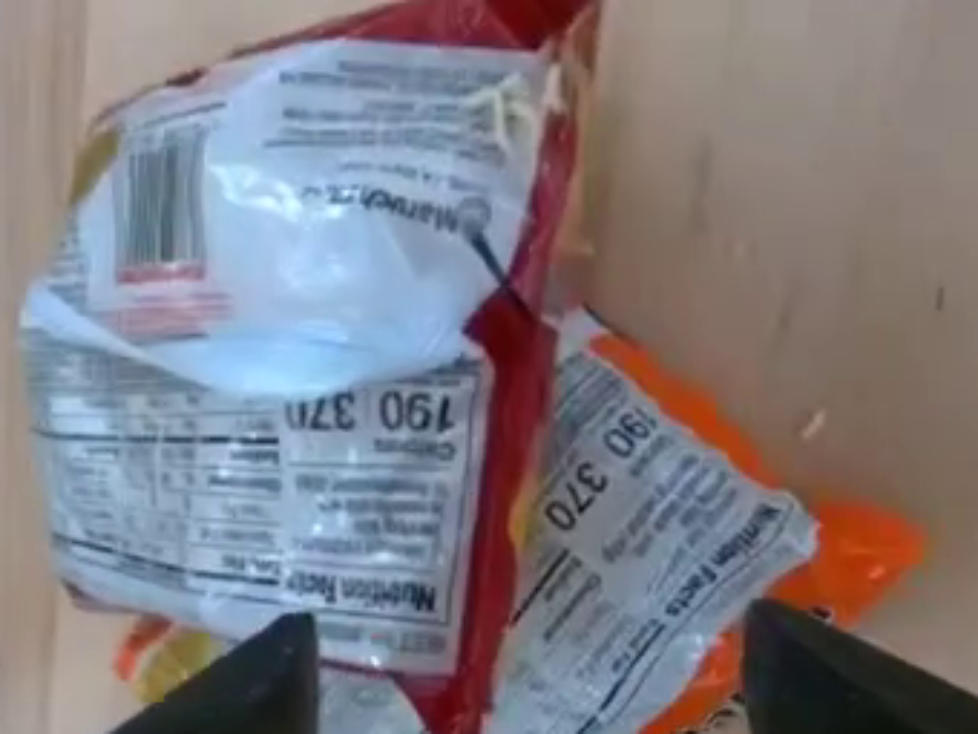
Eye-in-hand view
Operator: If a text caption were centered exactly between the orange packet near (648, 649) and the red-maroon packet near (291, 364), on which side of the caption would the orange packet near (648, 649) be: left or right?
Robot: right
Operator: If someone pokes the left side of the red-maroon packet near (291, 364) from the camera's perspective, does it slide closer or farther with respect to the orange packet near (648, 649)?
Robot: closer
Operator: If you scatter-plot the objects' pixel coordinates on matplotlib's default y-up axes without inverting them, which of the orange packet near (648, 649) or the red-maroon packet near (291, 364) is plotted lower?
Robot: the red-maroon packet
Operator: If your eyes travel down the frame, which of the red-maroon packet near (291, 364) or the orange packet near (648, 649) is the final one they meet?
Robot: the orange packet
